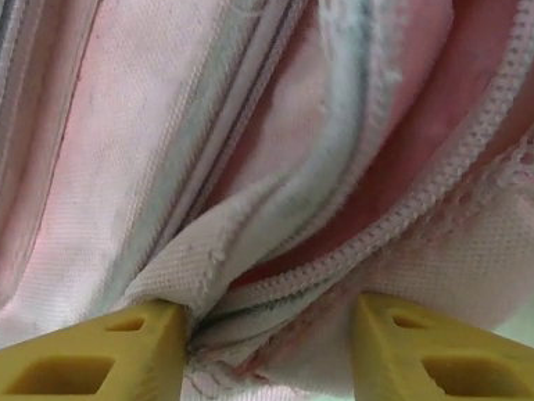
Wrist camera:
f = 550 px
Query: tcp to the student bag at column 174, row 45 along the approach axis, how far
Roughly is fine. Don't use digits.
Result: Eighteen millimetres
